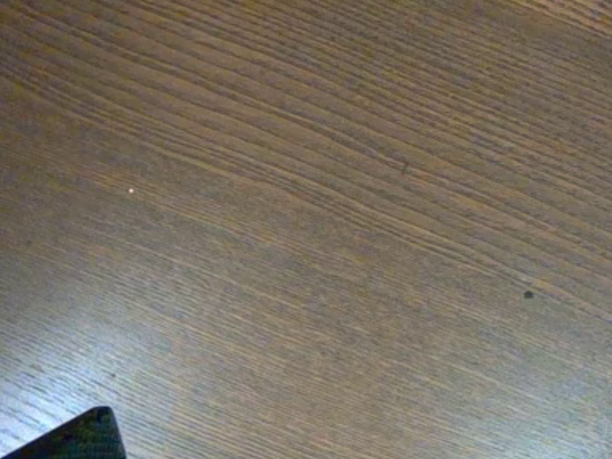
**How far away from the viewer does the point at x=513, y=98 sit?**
approximately 201mm

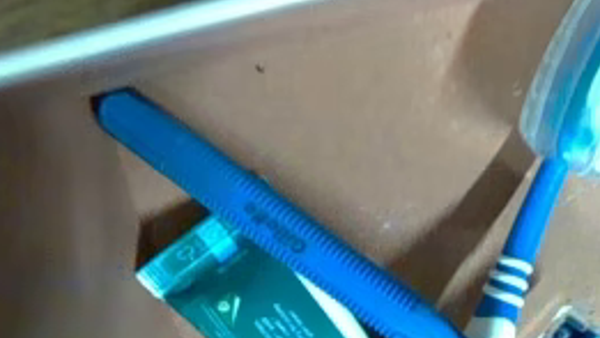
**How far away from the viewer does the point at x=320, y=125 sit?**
approximately 167mm

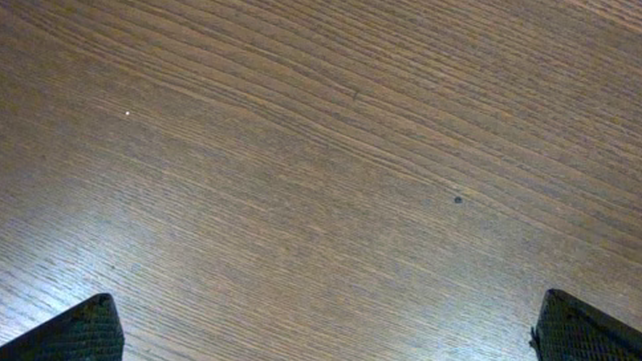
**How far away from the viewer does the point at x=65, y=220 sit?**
approximately 247mm

